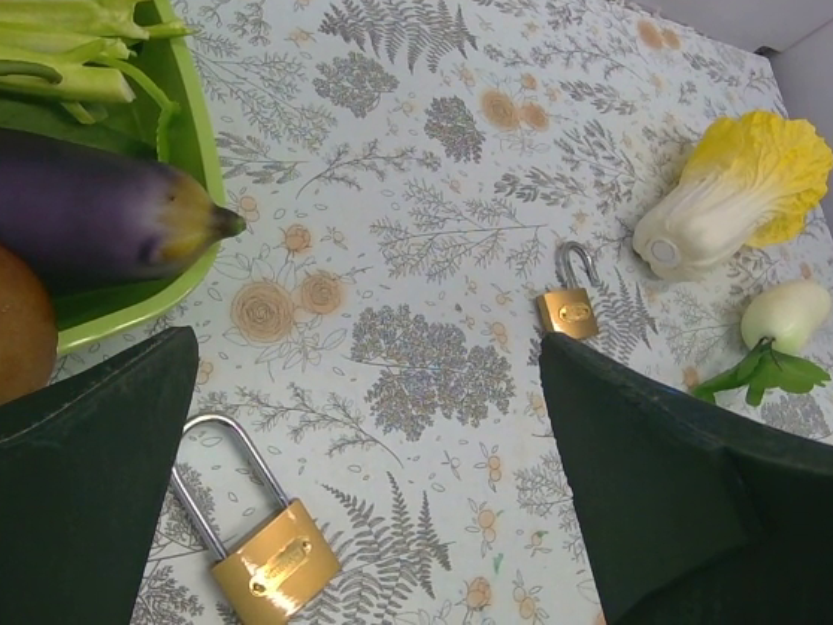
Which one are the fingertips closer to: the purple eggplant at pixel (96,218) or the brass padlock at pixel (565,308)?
the purple eggplant
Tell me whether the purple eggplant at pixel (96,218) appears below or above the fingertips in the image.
above
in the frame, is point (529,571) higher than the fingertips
no
